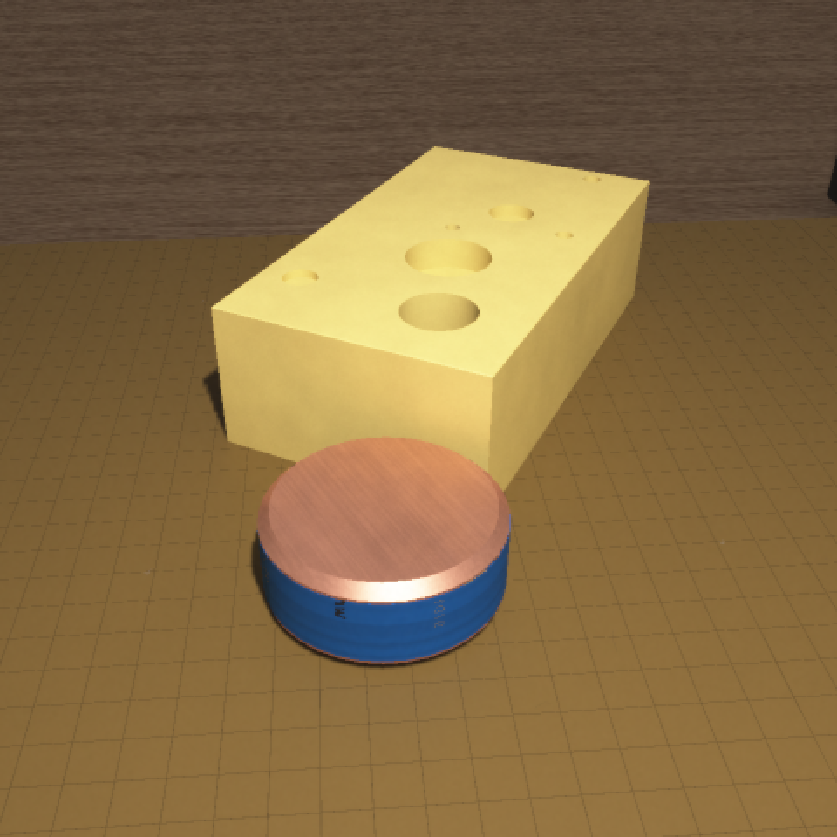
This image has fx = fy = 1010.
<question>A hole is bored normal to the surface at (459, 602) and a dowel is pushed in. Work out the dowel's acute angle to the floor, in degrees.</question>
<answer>around 0 deg</answer>
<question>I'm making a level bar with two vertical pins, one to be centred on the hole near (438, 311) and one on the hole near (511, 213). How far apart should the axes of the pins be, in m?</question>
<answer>around 0.103 m</answer>
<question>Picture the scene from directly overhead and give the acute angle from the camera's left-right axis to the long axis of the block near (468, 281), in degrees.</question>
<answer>around 64 deg</answer>
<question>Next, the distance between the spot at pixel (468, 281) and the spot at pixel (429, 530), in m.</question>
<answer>around 0.126 m</answer>
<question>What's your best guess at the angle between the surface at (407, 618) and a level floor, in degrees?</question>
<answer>around 90 deg</answer>
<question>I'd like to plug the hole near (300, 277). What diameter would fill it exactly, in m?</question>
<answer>around 0.015 m</answer>
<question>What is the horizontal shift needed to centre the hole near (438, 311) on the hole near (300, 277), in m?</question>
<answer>around 0.063 m</answer>
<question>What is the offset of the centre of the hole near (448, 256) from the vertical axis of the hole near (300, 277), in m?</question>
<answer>around 0.064 m</answer>
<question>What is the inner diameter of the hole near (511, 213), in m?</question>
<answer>around 0.021 m</answer>
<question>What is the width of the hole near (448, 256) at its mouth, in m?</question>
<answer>around 0.037 m</answer>
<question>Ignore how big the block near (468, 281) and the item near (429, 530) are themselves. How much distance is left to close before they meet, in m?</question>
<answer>around 0.004 m</answer>
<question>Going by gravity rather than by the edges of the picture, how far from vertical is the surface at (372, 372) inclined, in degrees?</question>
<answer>around 0 deg</answer>
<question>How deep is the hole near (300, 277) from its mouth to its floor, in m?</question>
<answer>around 0.003 m</answer>
